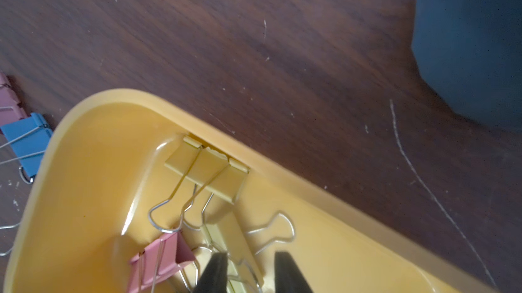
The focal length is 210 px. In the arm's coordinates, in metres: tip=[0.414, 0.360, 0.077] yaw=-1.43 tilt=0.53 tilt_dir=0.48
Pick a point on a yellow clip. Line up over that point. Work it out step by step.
Yellow clip: at (232, 239)
Spot straight below the gripper: (257, 227)
Error right in the image ≈ -0.015 m
Error up in the image ≈ -0.007 m
Image right, in the arm's axes = (cos(yaw), sin(yaw)) = (cos(-1.43), sin(-1.43)) = (0.140, -0.990)
Image up, in the arm's axes = (-sin(yaw), cos(yaw)) = (0.990, 0.140)
Move = error right × image right + error up × image up = -0.015 × (0.140, -0.990) + (-0.007) × (0.990, 0.140) = (-0.009, 0.014) m
Target = tip + move = (0.414, 0.360) + (-0.009, 0.014) = (0.405, 0.374) m
Length of the move = √((-0.009)² + 0.014²) = 0.017 m
Lined up to begin with (within 0.02 m)? 0.017 < 0.02, so yes
